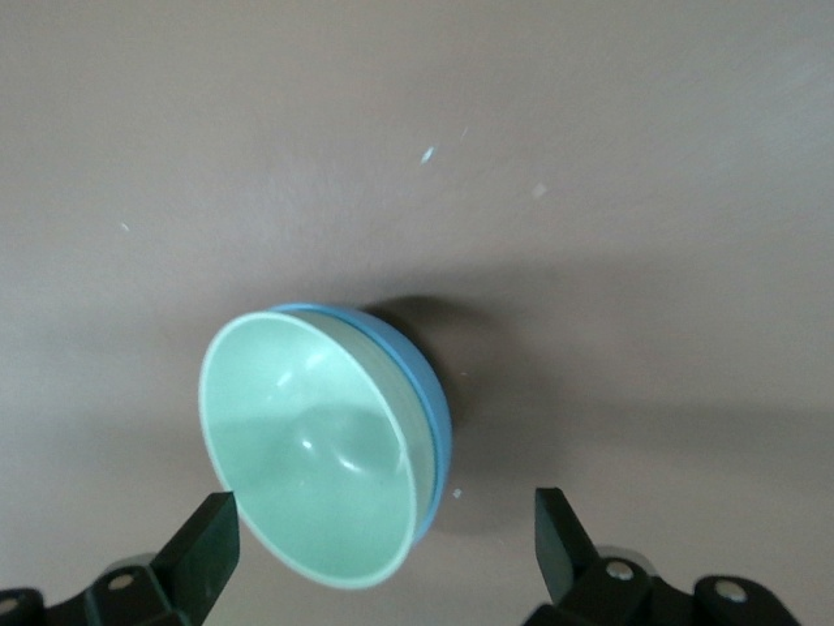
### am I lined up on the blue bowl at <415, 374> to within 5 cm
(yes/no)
yes

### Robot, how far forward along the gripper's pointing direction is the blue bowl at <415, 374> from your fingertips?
2.5 in in the pointing direction.

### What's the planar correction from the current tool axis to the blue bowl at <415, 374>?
Move the gripper 0.4 in right and 1.0 in up.

